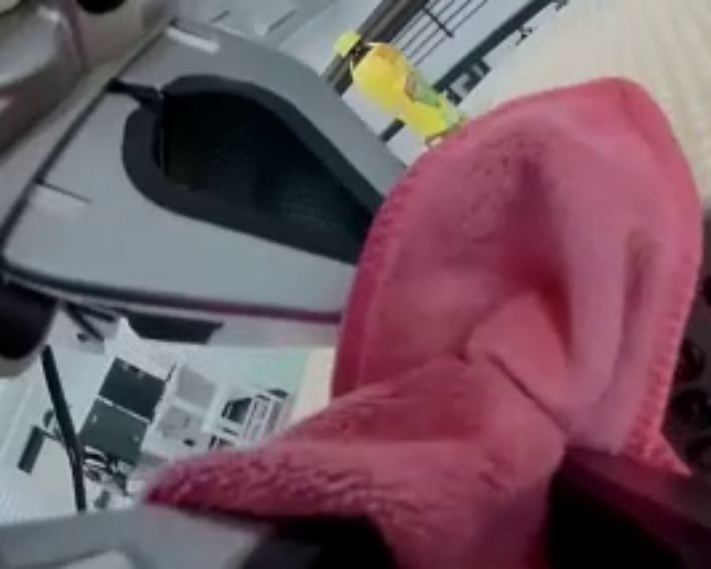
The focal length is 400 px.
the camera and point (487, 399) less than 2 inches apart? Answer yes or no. no
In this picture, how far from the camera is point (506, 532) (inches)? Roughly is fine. Somewhere near 3 inches.
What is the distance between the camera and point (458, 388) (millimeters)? The camera is 74 millimeters from point (458, 388).
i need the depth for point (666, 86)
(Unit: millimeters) Roughly 212 millimeters.
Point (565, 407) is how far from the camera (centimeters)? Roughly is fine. Estimated at 7 centimeters.
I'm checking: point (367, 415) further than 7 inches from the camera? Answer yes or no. no
